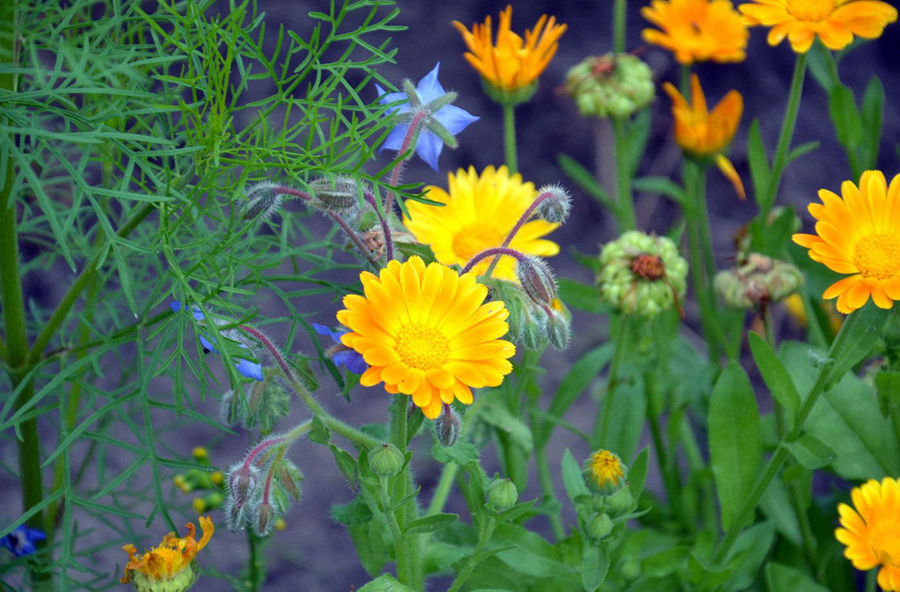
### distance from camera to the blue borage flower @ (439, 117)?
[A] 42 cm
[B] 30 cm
A

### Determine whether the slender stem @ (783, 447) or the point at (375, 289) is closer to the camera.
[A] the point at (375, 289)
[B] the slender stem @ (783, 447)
A

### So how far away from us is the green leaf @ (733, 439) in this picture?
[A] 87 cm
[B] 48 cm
B

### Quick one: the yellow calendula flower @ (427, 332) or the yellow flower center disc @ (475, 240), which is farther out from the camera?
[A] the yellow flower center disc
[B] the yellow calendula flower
A

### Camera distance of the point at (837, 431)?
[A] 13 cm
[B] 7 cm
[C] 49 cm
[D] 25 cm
C

